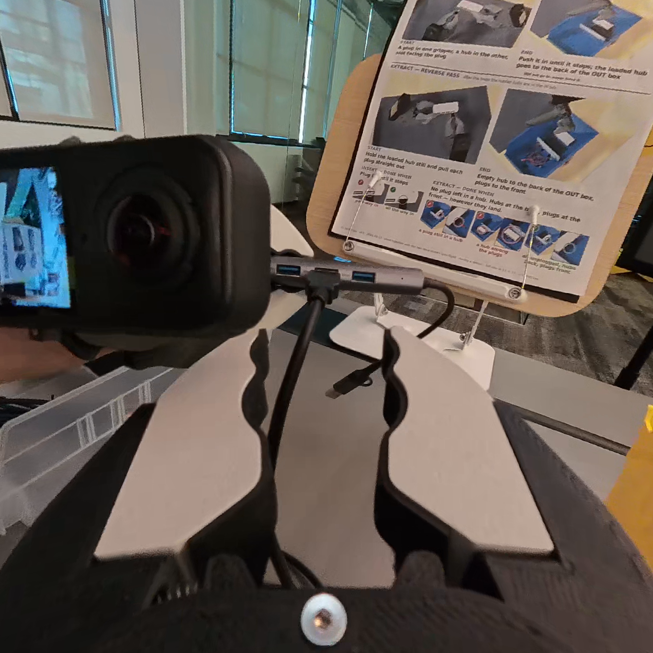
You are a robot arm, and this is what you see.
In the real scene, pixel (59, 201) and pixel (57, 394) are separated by 14 inches, point to point.
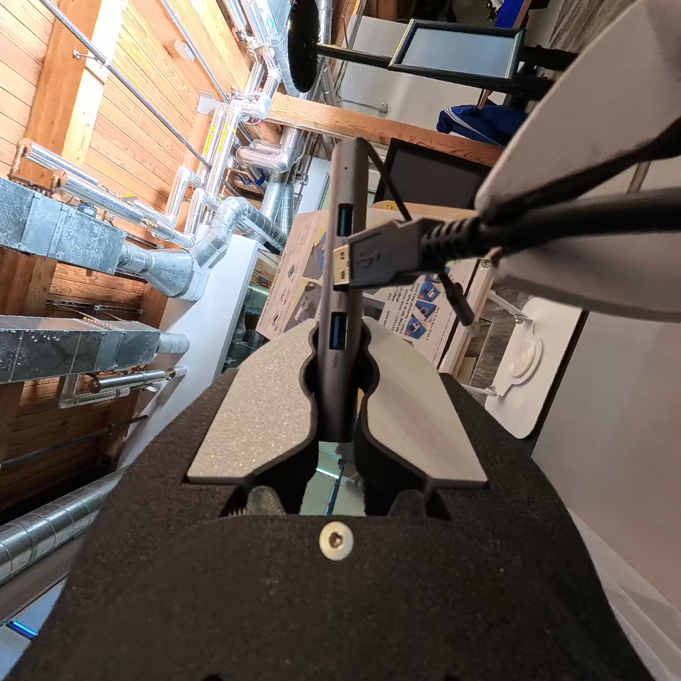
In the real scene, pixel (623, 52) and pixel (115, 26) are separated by 118 inches, point to point.
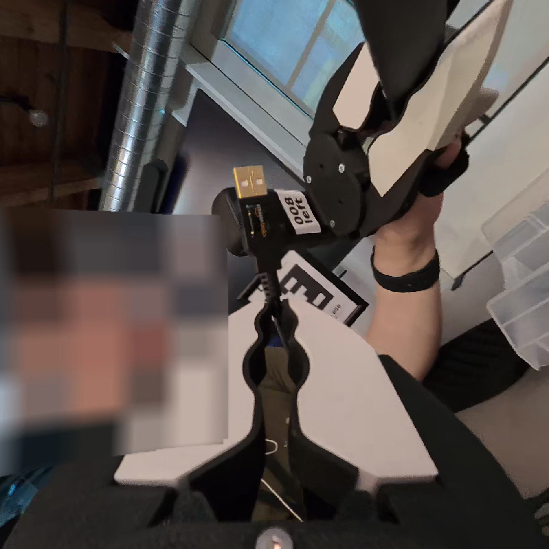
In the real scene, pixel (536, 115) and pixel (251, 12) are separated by 86 inches, point to point.
